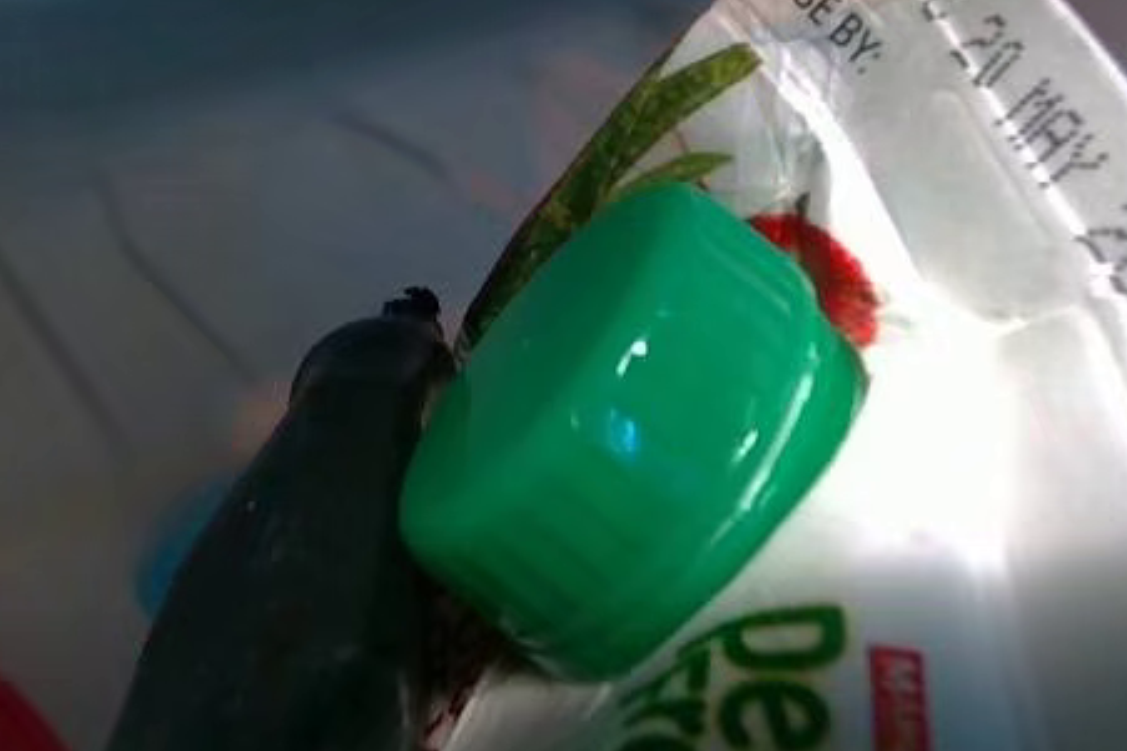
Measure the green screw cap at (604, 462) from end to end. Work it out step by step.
True size ~ 2.8 cm
Edge pixels: (482, 611), (777, 253)
Size in pixels = sqrt((777 - 482)**2 + (611 - 253)**2) = 464 px
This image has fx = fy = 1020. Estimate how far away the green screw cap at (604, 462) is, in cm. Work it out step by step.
Distance from the camera = focal length * true size / size in pixels = 1020 * 2.8 / 464 = 6.2 cm
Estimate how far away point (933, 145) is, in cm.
6.3
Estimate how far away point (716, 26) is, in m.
0.07
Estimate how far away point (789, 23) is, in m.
0.07
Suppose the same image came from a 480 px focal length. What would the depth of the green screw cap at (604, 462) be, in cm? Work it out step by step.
Distance from the camera = focal length * true size / size in pixels = 480 * 2.8 / 464 = 2.9 cm
